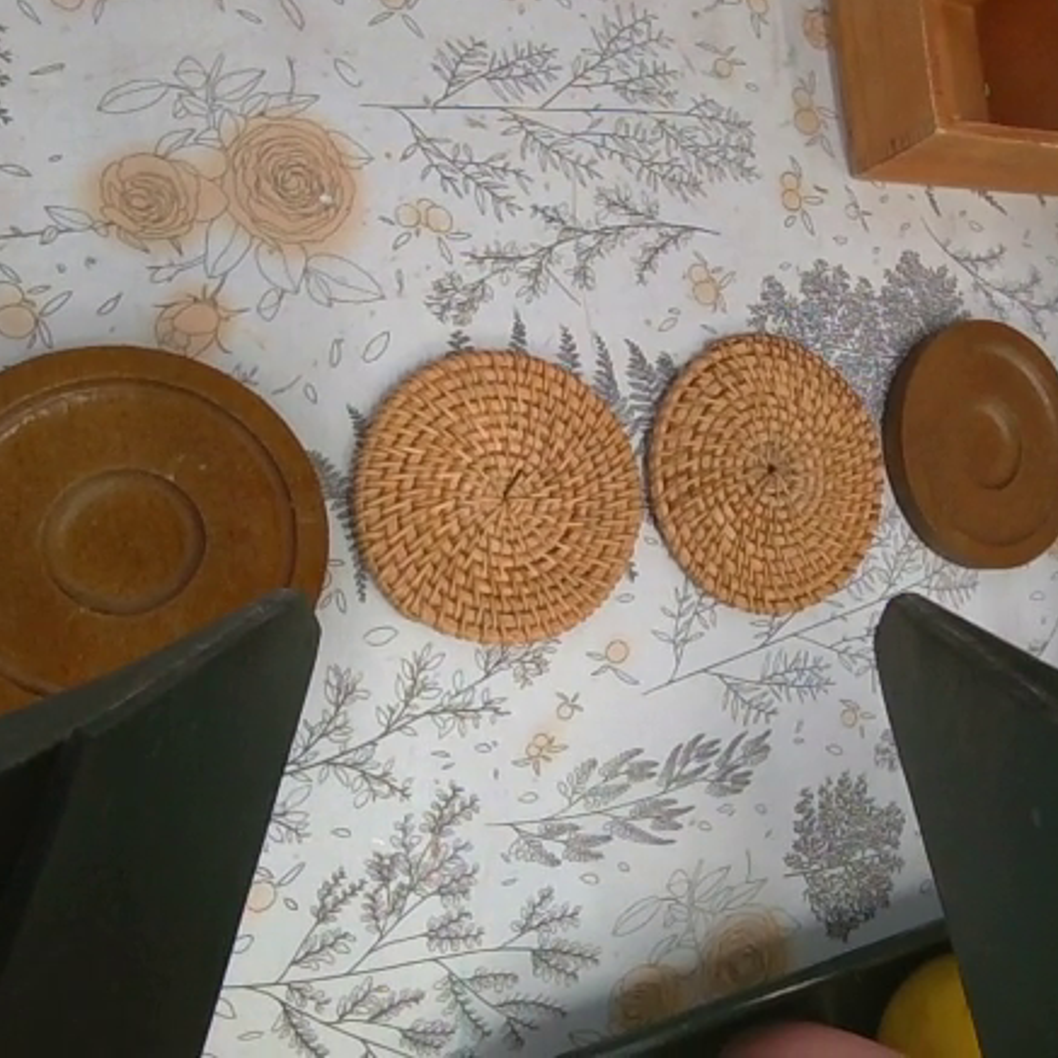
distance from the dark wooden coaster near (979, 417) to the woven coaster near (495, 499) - 226 mm.
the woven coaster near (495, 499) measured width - 96 mm.
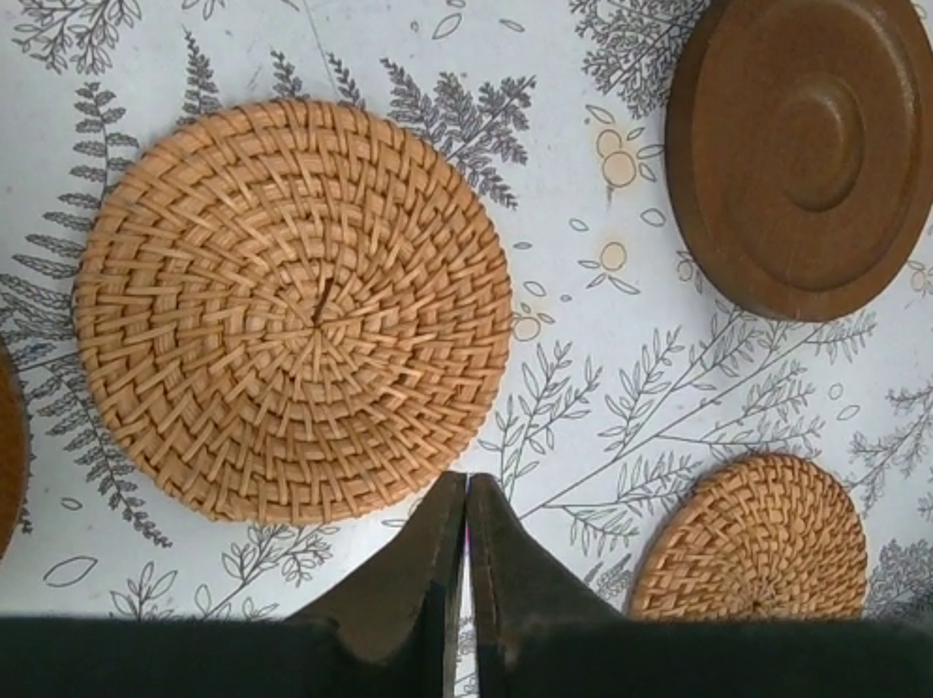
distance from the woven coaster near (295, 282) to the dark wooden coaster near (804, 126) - 160 mm.
